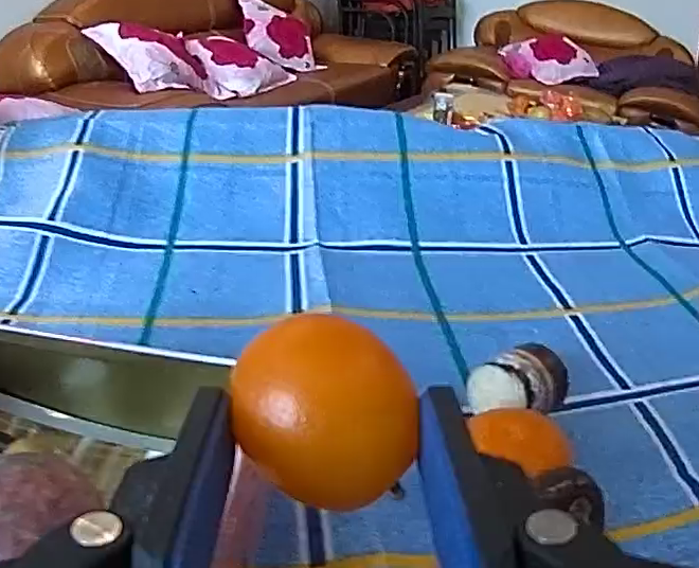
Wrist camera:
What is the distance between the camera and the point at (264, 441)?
Its depth is about 4.4 inches.
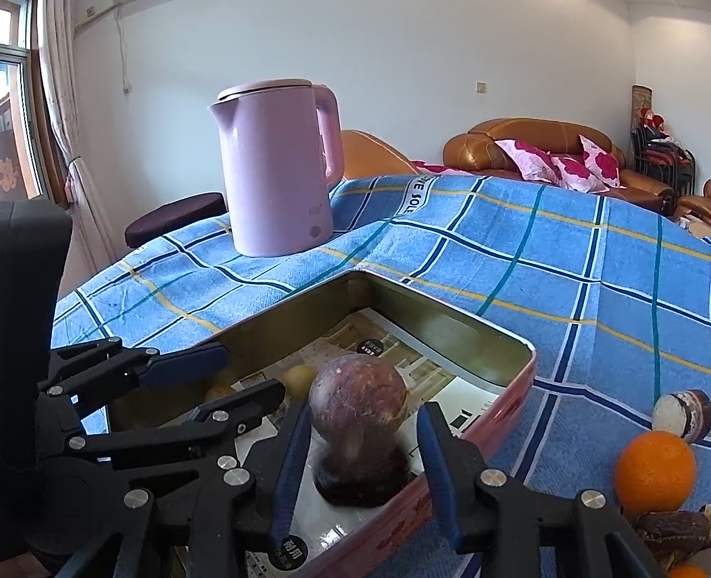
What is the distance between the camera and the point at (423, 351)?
Its depth is about 9.0 inches.
